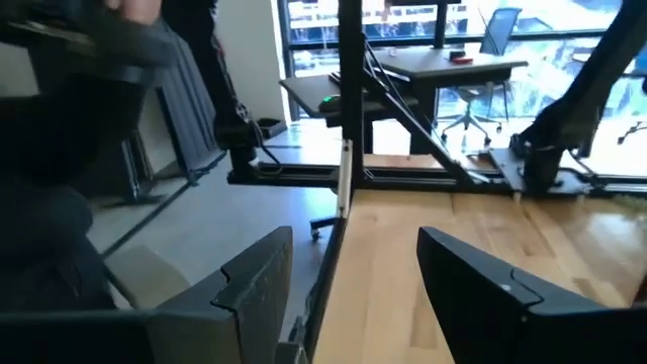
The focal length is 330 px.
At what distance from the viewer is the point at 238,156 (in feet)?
2.314

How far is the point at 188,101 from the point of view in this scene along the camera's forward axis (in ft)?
8.804

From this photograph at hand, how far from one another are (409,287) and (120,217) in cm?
228.3

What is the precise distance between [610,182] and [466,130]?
9.356 feet

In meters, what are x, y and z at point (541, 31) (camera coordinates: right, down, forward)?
(1.986, -1.398, 3.030)

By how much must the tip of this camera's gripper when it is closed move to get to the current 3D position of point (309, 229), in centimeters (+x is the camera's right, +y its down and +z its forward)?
(-12.7, 26.5, 181.8)

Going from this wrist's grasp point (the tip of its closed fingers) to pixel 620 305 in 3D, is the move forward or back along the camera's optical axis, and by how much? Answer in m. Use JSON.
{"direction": "forward", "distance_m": 0.282}

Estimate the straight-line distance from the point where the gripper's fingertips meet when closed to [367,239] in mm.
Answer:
433

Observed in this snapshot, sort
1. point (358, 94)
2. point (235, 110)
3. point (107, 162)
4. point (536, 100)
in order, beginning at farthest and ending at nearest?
point (536, 100) → point (107, 162) → point (235, 110) → point (358, 94)

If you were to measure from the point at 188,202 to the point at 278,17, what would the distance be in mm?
2172

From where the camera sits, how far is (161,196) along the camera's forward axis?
239.3 centimetres

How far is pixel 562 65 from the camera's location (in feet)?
9.898

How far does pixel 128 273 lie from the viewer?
1.947 feet

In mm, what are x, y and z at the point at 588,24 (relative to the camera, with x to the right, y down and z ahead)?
(2404, -1448, 2995)

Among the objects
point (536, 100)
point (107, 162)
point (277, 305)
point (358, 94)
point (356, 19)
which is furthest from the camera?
point (536, 100)

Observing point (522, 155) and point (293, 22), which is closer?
point (522, 155)

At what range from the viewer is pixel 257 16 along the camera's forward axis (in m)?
3.248

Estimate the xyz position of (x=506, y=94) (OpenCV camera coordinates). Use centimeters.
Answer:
(182.8, -89.0, 334.4)

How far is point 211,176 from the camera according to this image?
267.5 centimetres

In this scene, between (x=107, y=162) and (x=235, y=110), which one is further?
(x=107, y=162)

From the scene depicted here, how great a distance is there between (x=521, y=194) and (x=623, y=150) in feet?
9.855

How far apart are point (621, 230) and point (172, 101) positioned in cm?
269.3

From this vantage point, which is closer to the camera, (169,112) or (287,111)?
(169,112)

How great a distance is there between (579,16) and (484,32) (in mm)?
824

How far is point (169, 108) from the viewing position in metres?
2.486

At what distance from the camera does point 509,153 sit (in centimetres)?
73.2

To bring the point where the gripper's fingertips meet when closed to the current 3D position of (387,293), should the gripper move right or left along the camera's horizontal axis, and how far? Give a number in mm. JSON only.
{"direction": "right", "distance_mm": 66}
